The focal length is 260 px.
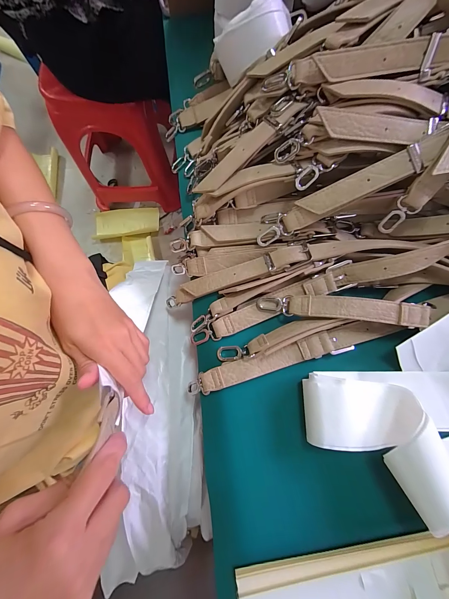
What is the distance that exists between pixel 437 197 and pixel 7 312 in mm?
433

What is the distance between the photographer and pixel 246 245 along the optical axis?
1.049 feet

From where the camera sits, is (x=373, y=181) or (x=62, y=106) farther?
(x=62, y=106)

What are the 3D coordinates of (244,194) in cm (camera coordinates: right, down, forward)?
(2.3, -12.2, 30.0)

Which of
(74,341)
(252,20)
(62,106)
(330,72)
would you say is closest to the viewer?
(74,341)

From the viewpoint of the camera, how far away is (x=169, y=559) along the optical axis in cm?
32.0

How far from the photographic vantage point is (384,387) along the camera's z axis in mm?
286

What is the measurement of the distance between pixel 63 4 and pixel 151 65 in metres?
0.198

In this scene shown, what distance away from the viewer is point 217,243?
31.8 centimetres

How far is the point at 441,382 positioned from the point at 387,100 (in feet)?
0.985

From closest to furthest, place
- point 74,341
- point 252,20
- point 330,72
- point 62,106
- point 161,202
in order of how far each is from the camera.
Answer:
point 74,341
point 330,72
point 252,20
point 62,106
point 161,202

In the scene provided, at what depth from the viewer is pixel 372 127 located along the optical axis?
256 mm

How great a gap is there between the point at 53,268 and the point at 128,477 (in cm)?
25.4

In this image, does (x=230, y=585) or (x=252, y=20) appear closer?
(x=230, y=585)

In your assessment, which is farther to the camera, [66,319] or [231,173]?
[231,173]

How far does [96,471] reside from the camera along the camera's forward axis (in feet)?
0.574

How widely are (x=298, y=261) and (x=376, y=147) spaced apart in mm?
137

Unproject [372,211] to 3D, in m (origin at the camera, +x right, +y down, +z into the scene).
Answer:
(0.186, -0.111, 0.322)

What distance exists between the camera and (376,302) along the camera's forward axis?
0.897ft

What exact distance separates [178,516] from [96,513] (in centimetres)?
20.0

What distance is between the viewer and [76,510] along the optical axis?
0.154 meters

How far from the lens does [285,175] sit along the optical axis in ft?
0.948

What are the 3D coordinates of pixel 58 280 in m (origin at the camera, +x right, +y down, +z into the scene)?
(-0.158, -0.018, 0.245)
